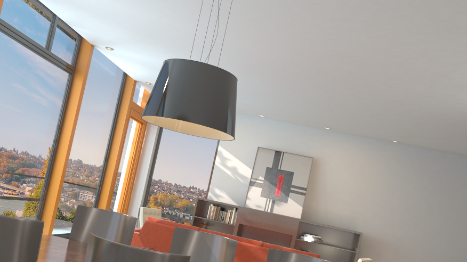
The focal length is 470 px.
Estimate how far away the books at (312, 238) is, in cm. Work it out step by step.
Edges: (299, 238), (321, 238)
Actual size ≈ 43.4 cm
Size in pixels = 321 - 299 = 22 px
Depth = focal length × actual size / size in pixels = 470 × 43.4 / 22 = 927.2 cm
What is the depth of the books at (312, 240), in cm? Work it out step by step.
Edges: (299, 238), (323, 242)
Actual size ≈ 48.2 cm
Size in pixels = √((323 - 299)² + (242 - 238)²) = 24 px
Depth = focal length × actual size / size in pixels = 470 × 48.2 / 24 = 943.9 cm
